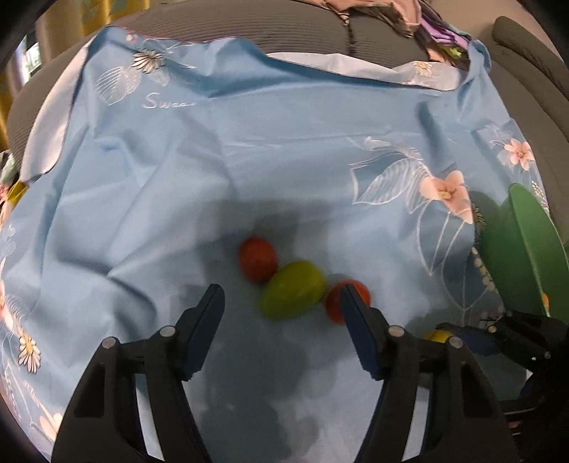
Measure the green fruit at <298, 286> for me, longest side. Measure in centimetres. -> About 4.3 cm
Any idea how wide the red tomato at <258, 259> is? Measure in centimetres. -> About 2.5 cm
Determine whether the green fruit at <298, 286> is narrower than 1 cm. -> No
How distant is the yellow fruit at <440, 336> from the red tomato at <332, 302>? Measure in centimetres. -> About 8.7 cm
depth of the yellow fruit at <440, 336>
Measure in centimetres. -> About 11.2 cm
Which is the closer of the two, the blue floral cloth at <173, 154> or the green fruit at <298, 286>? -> The green fruit
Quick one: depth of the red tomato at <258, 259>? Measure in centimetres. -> About 13.7 cm
